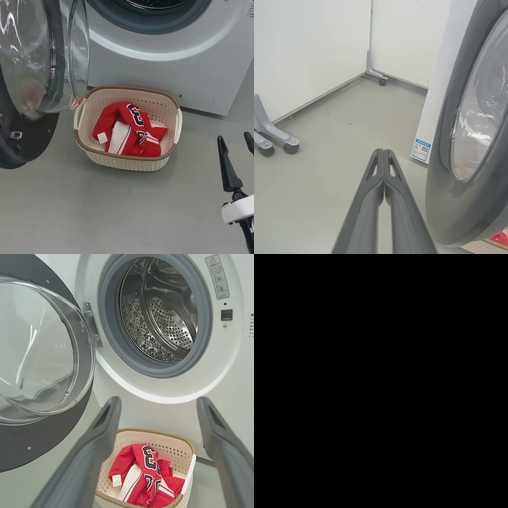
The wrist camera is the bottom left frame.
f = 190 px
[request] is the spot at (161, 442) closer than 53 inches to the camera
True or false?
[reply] true
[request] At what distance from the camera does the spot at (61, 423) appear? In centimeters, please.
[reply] approx. 50.3 centimeters
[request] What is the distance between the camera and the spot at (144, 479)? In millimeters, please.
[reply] approx. 495 millimeters
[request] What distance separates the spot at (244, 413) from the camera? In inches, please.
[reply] approx. 17.4 inches
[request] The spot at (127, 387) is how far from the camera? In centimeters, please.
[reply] approx. 65.5 centimeters
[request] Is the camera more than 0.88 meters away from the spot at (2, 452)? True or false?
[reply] false
